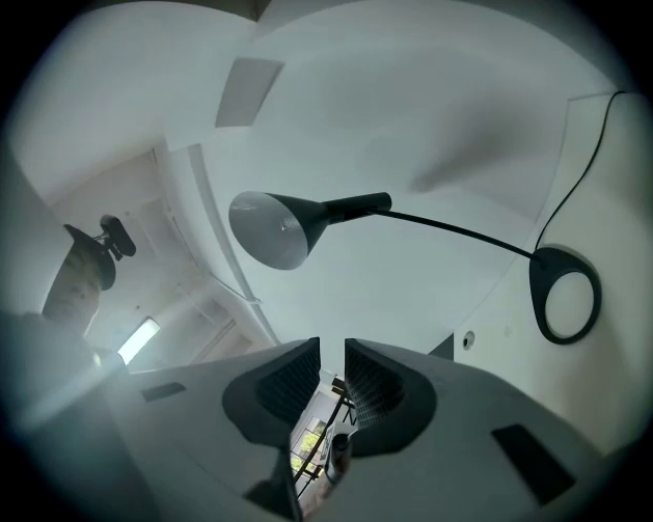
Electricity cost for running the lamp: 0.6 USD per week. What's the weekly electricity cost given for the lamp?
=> 0.6 USD per week
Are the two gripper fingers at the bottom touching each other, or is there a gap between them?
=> There is a gap between the two fingers.
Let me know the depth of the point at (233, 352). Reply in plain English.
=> That's 112.2 in.
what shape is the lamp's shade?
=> Roughly a cone
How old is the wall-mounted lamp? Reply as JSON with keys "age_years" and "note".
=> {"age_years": null, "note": "can't tell the lamp's age from a photo"}
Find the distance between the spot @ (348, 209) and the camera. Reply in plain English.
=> Looks like 10.0 in.
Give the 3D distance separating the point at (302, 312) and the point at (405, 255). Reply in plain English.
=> Around 28.8 in, point to point.
